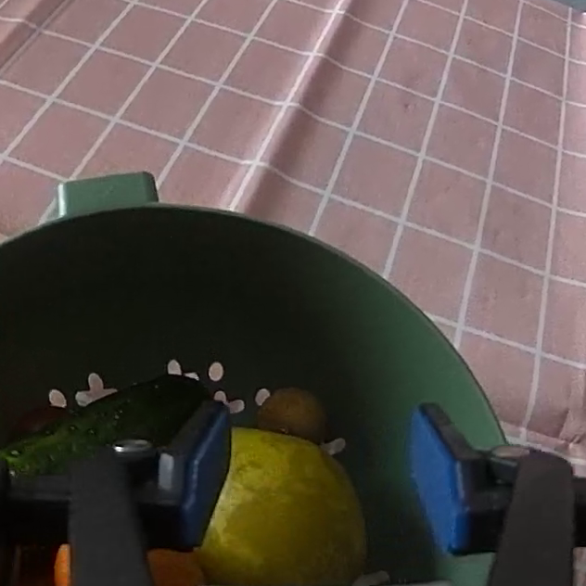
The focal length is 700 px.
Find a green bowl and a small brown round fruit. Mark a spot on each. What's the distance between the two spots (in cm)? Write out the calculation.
Green bowl: pixel (110, 279), depth ≈ 22.9 cm
Small brown round fruit: pixel (294, 411), depth ≈ 24.2 cm
Gap across the image ≈ 7.8 cm
Depth gap = 24.2 − 22.9 = 1.3 cm
Total distance = √(gap across the image² + depth gap²) = √(7.8² + 1.3²) = 7.9 cm
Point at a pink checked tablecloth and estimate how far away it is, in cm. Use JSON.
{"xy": [334, 73], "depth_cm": 39.2}
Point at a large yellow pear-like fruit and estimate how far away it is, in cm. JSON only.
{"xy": [289, 520], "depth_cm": 19.0}
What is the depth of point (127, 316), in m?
0.242
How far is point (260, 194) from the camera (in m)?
0.329
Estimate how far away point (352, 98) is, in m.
0.383
